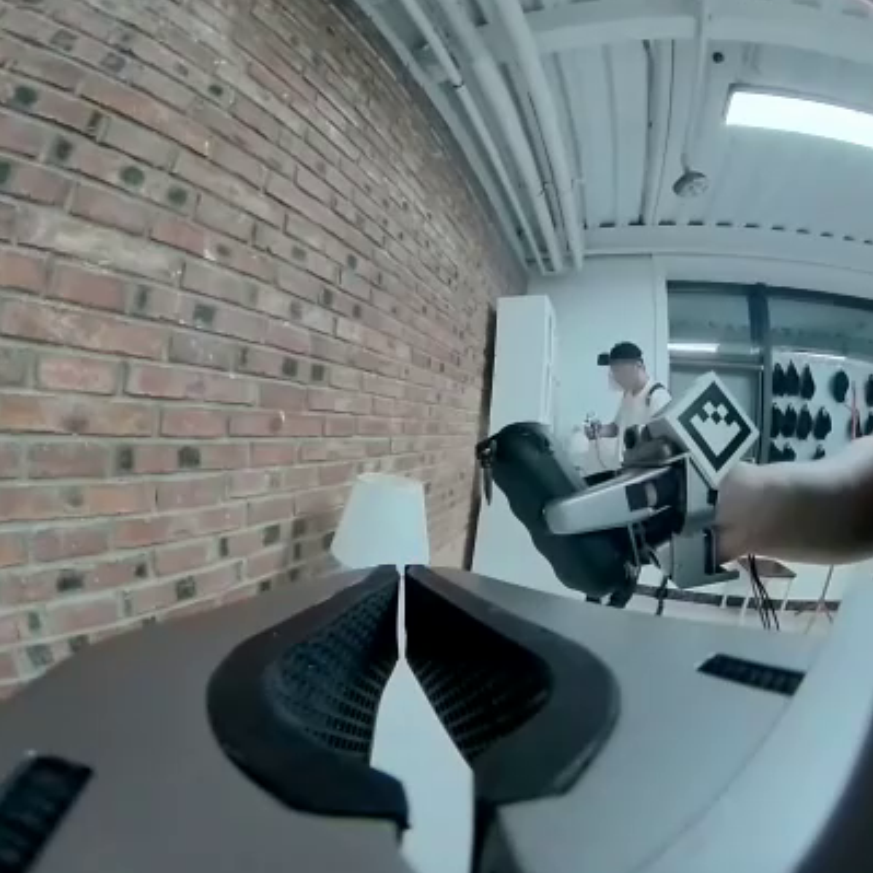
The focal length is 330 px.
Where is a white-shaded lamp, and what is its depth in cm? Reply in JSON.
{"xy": [383, 517], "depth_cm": 64.3}
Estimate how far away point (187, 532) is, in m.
0.489
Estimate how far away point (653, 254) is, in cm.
226.8
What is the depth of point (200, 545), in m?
0.508
